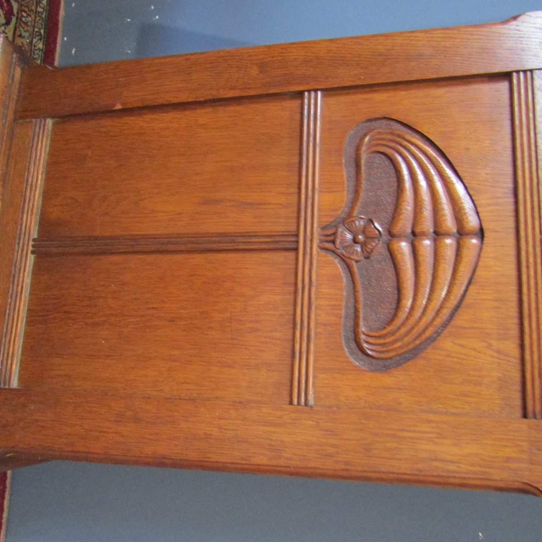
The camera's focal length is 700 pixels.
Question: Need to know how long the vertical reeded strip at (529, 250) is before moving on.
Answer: Approximately 30.5cm

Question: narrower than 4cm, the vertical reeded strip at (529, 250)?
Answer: Yes

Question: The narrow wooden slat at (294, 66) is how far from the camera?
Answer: Approximately 70.6cm

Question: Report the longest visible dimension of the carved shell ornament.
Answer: Approximately 22.5cm

